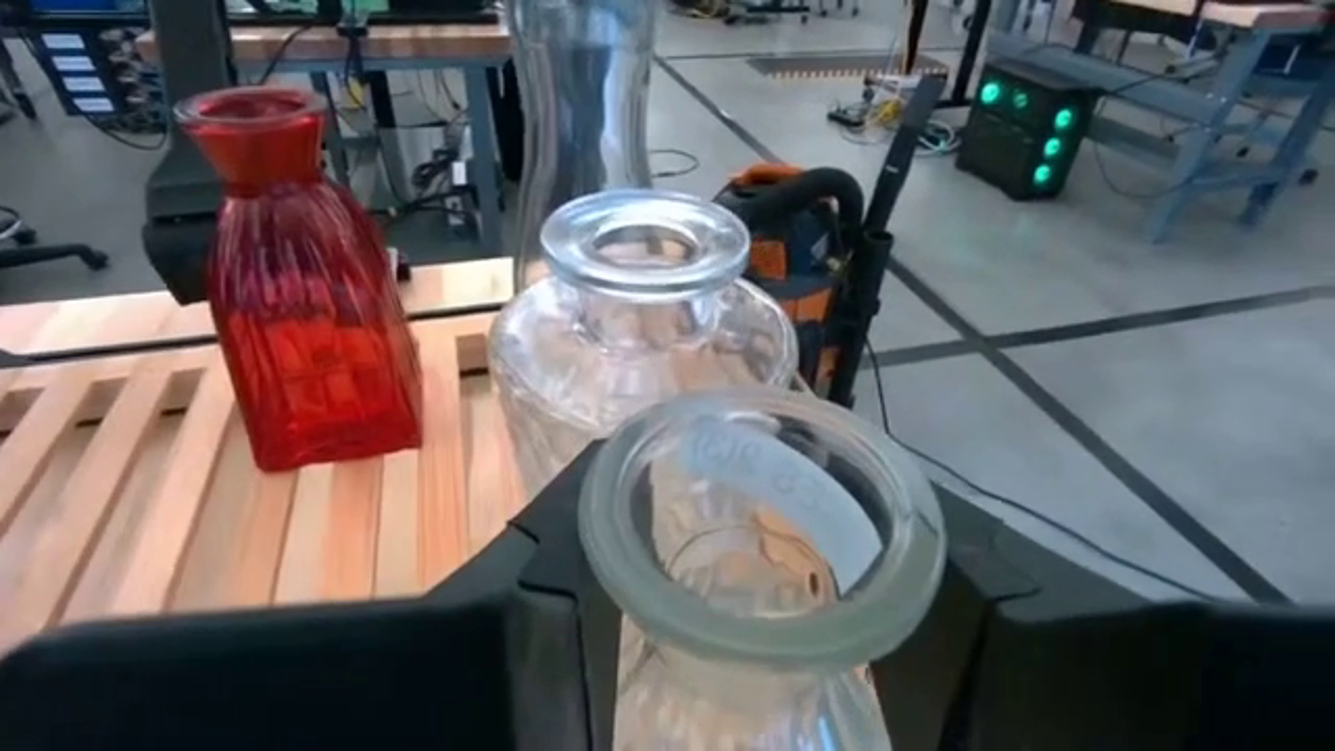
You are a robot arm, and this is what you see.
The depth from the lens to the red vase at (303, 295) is 19.6 centimetres.
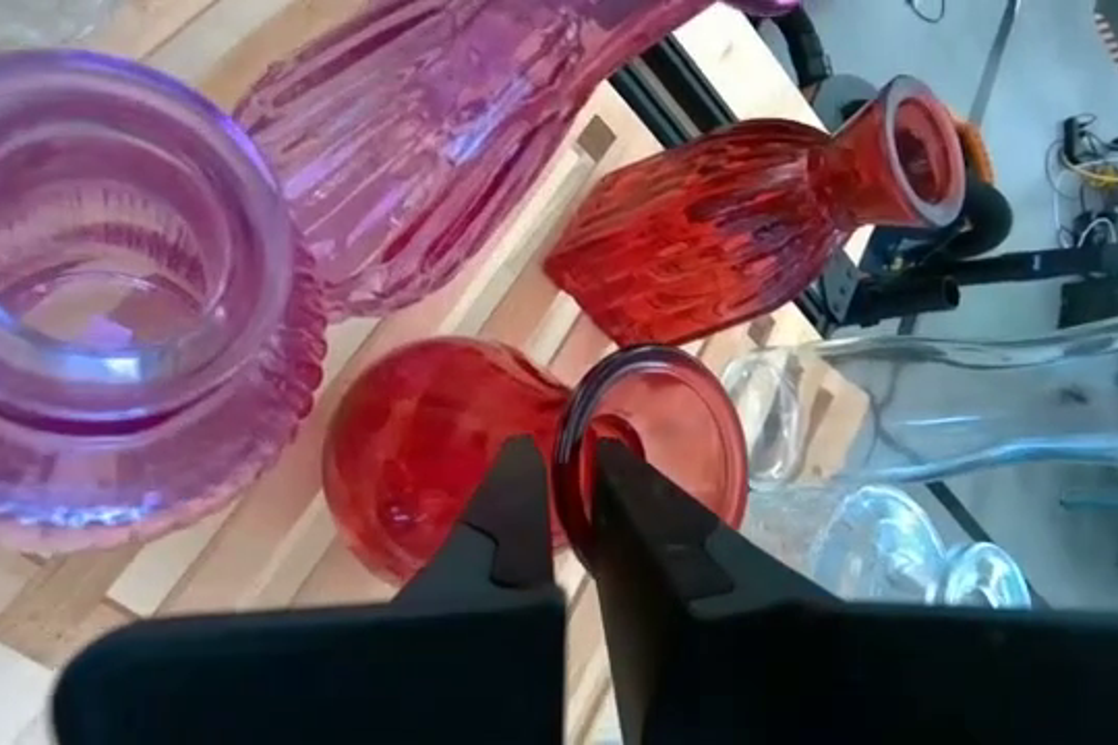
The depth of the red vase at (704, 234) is 18.9 centimetres.
